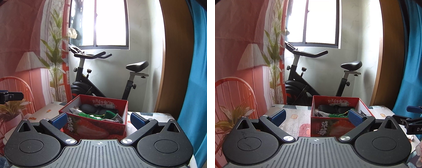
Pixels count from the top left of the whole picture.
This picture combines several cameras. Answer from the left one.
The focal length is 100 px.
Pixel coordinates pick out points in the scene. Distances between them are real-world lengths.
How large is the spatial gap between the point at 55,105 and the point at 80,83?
465 mm

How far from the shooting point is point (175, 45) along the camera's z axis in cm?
47.4

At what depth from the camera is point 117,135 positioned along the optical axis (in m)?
0.360

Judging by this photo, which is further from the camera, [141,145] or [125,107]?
[125,107]

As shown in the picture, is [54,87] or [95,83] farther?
[95,83]

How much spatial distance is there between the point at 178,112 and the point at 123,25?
1.320 meters

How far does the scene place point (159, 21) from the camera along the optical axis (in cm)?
54.4

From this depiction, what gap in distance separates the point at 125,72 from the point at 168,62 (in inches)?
28.14

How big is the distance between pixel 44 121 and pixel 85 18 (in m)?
1.733

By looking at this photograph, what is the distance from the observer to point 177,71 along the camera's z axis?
0.523 m

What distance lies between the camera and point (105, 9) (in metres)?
1.134

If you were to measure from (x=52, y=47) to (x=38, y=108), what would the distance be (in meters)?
0.521

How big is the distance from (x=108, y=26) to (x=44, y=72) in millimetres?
1153

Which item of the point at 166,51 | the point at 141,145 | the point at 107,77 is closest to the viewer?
the point at 141,145

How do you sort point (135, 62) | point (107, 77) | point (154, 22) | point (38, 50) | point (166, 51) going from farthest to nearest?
point (107, 77)
point (135, 62)
point (154, 22)
point (38, 50)
point (166, 51)

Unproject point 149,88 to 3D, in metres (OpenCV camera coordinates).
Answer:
(0.597, -0.024, 1.058)

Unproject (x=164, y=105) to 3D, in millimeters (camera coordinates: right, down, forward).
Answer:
(519, 121, 633)

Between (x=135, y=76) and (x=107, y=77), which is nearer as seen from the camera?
(x=135, y=76)

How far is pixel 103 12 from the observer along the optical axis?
116.2 cm

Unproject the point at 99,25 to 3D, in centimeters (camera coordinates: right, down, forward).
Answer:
(0.6, -100.7, 125.7)

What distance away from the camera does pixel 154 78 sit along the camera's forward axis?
2.794ft

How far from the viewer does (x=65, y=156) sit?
45 mm

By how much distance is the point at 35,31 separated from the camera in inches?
18.57
